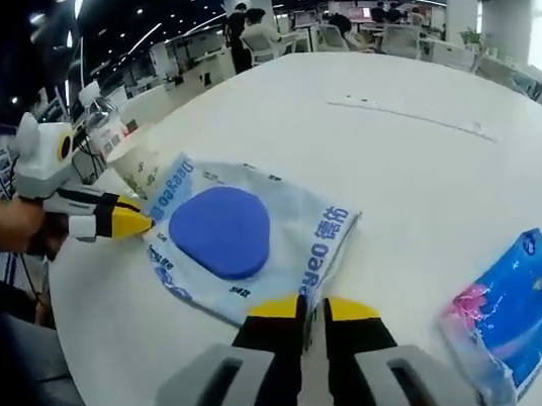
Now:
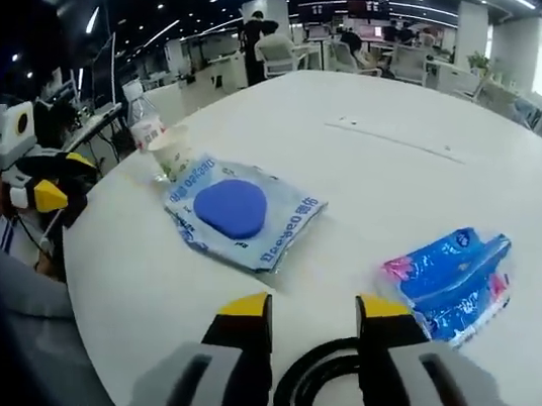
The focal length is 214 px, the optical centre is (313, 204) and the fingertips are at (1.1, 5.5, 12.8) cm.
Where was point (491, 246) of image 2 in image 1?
out of view
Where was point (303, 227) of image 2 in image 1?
[332, 260]
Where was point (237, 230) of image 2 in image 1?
[231, 267]
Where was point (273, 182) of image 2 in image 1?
[274, 185]
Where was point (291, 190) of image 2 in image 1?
[302, 195]
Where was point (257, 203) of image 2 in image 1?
[255, 221]
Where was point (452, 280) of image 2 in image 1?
[536, 309]
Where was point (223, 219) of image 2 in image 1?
[211, 249]
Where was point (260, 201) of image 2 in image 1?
[259, 217]
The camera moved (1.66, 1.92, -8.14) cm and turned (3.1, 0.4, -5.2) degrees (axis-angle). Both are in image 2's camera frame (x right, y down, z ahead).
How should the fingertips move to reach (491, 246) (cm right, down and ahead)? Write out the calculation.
Match in image 1: out of view, so can't triangulate
Estimated depth ≈ 14.1 cm
Right of the camera ≈ 16.3 cm
Down from the camera ≈ 3.9 cm
Offset = (right, down, depth) - fingertips = (16.3, 3.9, 14.1) - (1.1, 5.5, 12.8) = (15.2, -1.6, 1.3) cm
Between the fingers? no
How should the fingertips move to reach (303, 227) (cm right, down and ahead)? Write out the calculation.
Match in image 1: (332, 260)
Lens distortion: small
Without the rotation = (332, 260) rotated by (-3.1, -0.4, 5.2) degrees = (325, 274)
Parallax in y = 274 - 227 = 47 px
Pixels from centre = 274 - 204 = 70 px
Depth = (focal length × move down - pixels from centre × move ahead) / parallax = (214 × 1.92 - 70 × (-8.14)) / 47 = (410.88 - (-569.8)) / 47 = 980.68 / 47 = 20.9 cm
Right of the camera = (x - centre x) × depth / focal length = (303 - 313) × 20.9 / 214 = -1.0 cm
Down from the camera = (y - centre y) × depth / focal length = (227 - 204) × 20.9 / 214 = 2.2 cm
Offset = (right, down, depth) - fingertips = (-1.0, 2.2, 20.9) - (1.1, 5.5, 12.8) = (-2.1, -3.3, 8.1) cm
Between the fingers? no
